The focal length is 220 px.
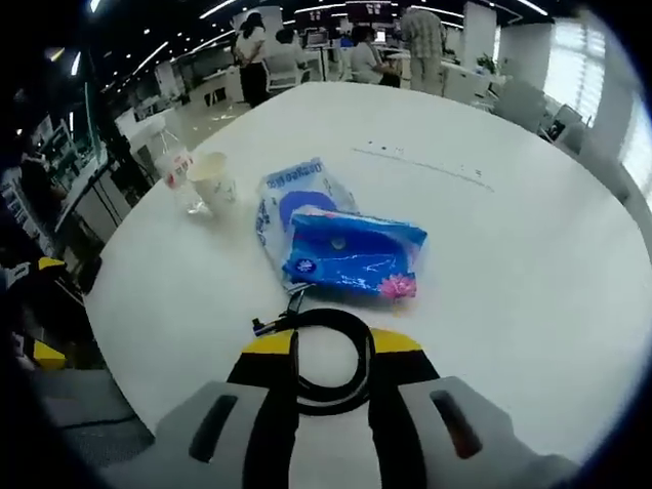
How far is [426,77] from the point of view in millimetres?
1746

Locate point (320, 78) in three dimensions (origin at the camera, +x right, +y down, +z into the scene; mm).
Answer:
(-104, -2603, 2672)

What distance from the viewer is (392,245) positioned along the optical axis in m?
0.202

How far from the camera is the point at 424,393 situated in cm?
5.4

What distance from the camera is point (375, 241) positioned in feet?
0.671

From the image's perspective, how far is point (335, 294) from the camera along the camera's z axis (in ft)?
0.727

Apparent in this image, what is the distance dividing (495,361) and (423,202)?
235 millimetres

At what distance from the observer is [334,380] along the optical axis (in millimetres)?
169

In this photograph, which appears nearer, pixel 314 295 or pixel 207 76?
pixel 314 295

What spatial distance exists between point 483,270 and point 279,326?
0.801 feet

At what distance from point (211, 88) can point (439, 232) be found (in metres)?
5.558

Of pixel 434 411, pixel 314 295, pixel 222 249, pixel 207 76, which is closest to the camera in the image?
pixel 434 411

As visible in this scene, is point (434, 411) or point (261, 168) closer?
point (434, 411)

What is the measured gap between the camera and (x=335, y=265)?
208mm

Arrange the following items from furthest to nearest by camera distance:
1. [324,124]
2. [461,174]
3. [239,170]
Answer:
1. [324,124]
2. [239,170]
3. [461,174]

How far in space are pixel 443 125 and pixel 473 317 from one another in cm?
50.6

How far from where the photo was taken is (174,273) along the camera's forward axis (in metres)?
0.254

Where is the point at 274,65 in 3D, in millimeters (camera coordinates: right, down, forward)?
(-653, -2196, 1926)

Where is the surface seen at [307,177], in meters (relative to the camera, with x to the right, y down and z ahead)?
(-0.029, -0.102, 0.322)

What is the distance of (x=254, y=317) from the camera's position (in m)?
0.213

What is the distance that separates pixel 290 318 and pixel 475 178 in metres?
0.382

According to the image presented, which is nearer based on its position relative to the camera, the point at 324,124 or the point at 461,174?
the point at 461,174

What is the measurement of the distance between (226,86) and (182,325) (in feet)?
15.908
